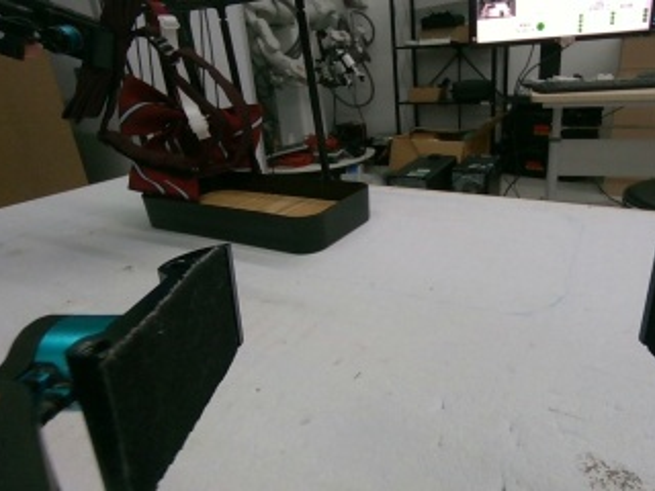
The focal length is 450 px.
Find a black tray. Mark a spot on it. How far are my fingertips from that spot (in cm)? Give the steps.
Where the fingertips would meet: pixel (427, 271), depth ≈ 11.2 cm
Black tray: pixel (291, 234), depth ≈ 33.2 cm
Forward = object depth - fingertip depth = 33.2 - 11.2 = 22.0 cm
Right of the fingertips ≈ -8.4 cm
Down from the fingertips ≈ -1.5 cm
Straight-line distance = √(forward² + right² + down²) = √(22.0² + (-8.4)² + (-1.5)²) = 23.6 cm
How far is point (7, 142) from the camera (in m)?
1.199
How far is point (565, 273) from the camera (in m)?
0.285
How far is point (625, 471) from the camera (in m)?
0.152
